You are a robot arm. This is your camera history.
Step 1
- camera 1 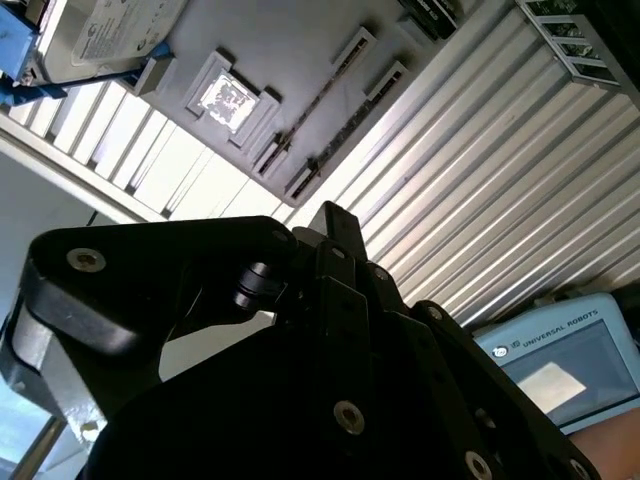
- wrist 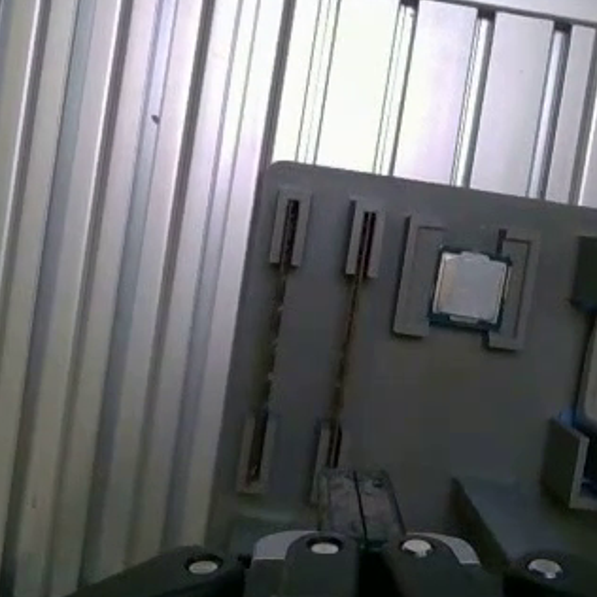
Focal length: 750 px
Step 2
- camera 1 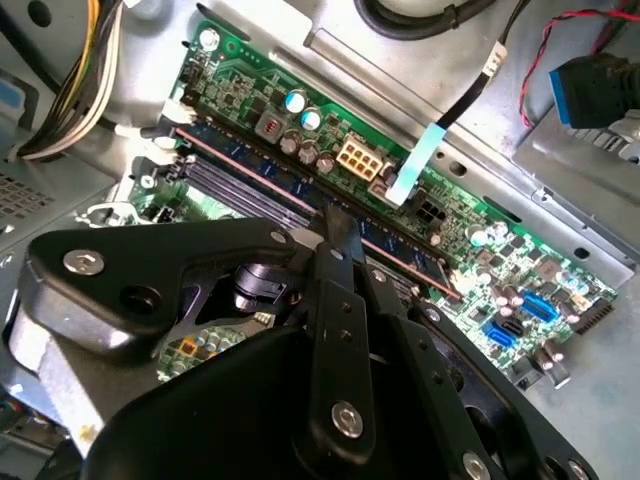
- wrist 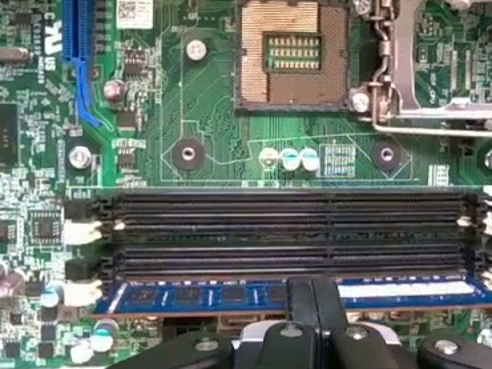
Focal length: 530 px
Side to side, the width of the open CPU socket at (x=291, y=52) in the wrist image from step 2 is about 39 mm.
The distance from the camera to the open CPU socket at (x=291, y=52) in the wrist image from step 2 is 195 mm.
